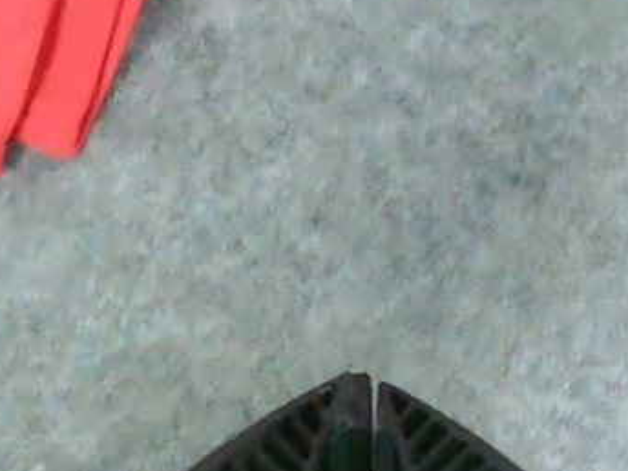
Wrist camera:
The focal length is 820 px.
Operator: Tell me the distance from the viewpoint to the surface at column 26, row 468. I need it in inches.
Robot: Roughly 8.0 in.
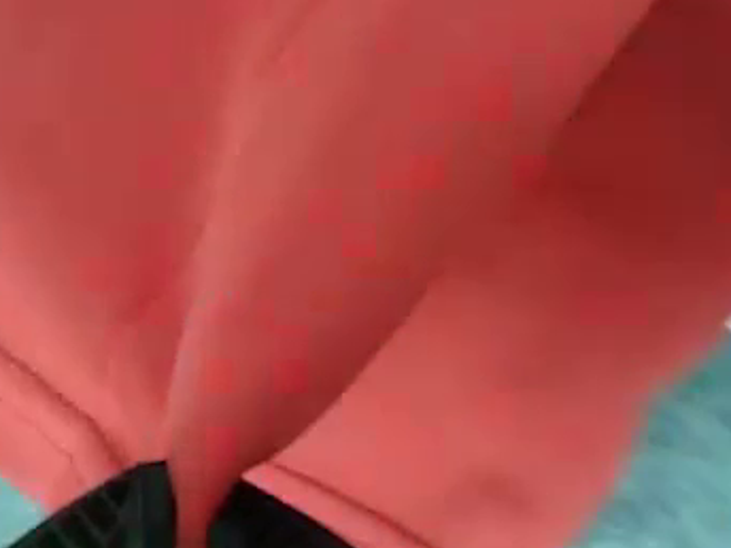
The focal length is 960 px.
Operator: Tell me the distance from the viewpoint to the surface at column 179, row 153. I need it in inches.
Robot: Roughly 6.2 in.
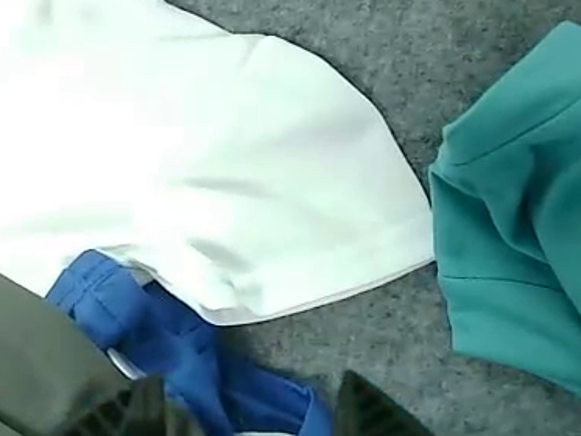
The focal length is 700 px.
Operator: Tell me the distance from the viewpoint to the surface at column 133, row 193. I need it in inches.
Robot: Roughly 9.6 in.
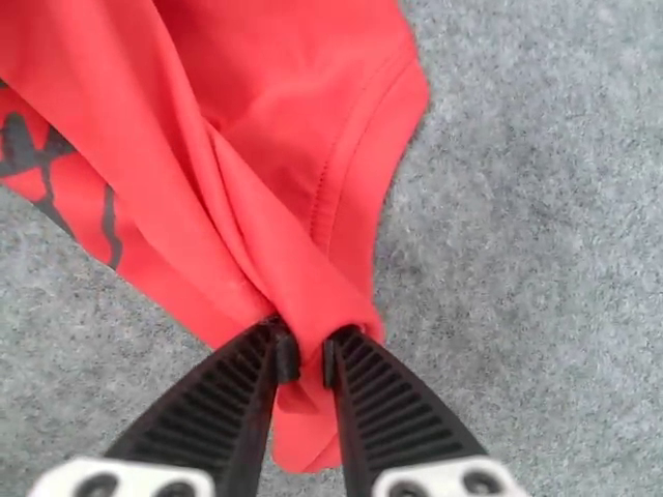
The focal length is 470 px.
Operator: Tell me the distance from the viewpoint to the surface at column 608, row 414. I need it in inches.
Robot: Roughly 9.7 in.
